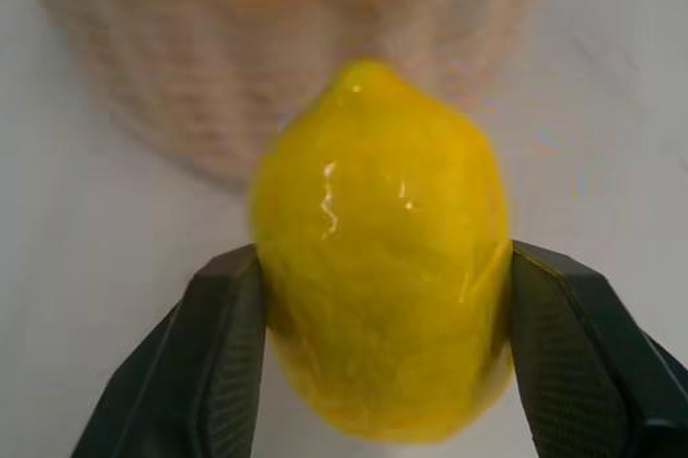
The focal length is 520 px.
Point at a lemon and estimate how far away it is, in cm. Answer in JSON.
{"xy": [382, 250], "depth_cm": 7.8}
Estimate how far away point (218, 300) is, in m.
0.07
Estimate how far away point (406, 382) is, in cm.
8.3
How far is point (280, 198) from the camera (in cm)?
8.4
